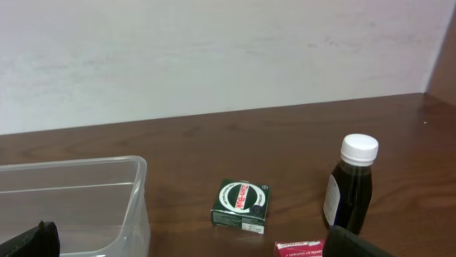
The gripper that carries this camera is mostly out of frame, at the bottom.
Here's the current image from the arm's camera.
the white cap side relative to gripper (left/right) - Right.
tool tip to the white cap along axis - 153mm.
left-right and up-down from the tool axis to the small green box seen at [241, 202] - 59mm to the right / 121mm down.
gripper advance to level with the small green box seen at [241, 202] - 194mm.
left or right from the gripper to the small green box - Right.
